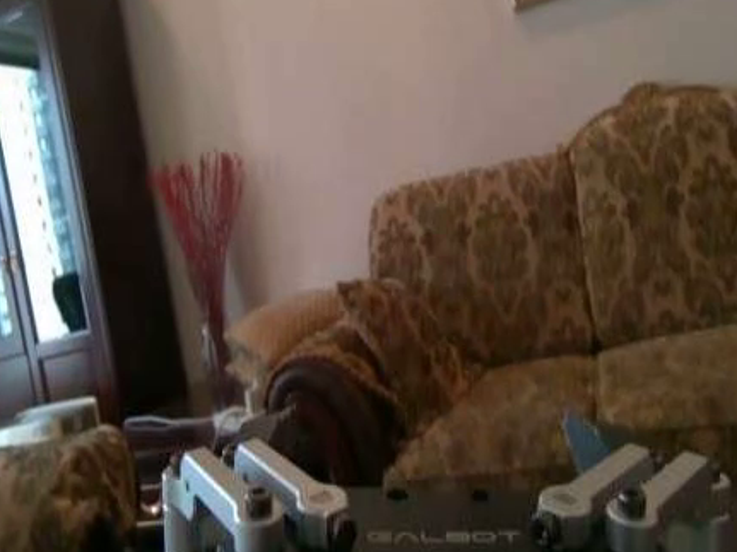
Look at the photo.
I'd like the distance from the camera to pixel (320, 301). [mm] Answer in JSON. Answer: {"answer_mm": 2117}
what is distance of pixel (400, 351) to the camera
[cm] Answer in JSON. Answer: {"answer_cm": 154}
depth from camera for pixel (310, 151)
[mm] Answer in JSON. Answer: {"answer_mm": 2452}
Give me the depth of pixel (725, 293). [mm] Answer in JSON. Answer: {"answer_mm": 1584}
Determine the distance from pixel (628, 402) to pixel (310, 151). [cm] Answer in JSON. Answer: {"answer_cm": 160}
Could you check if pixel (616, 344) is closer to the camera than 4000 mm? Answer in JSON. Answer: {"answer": true}
